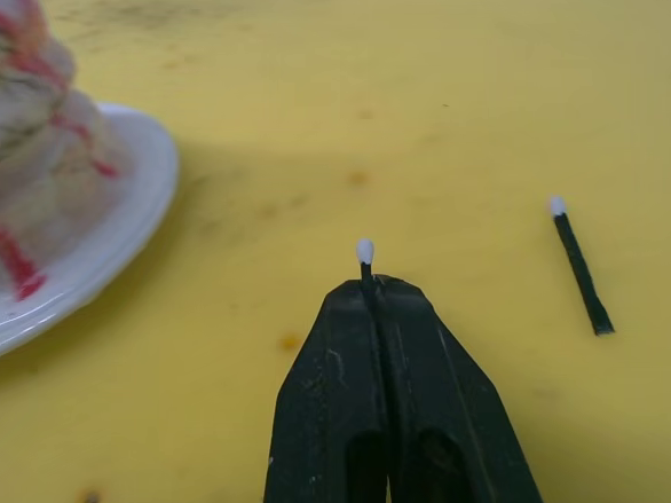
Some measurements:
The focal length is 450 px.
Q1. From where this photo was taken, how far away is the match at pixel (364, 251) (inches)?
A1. 4.9 in

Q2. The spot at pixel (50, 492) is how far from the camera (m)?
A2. 0.093 m

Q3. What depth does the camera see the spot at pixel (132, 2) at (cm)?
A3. 28.7 cm

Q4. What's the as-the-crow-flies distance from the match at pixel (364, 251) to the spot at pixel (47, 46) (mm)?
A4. 95 mm

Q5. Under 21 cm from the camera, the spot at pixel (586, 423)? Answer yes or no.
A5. yes

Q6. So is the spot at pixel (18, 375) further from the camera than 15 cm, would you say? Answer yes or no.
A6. no

